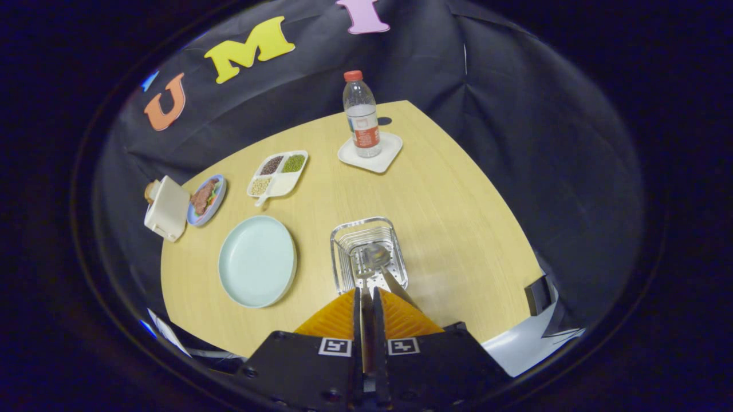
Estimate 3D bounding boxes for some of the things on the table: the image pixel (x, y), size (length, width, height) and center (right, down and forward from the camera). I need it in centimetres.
light blue plate: [257, 262], [21.9, 19.9, 2.2], [-22.5, 12.5, 29.9] cm

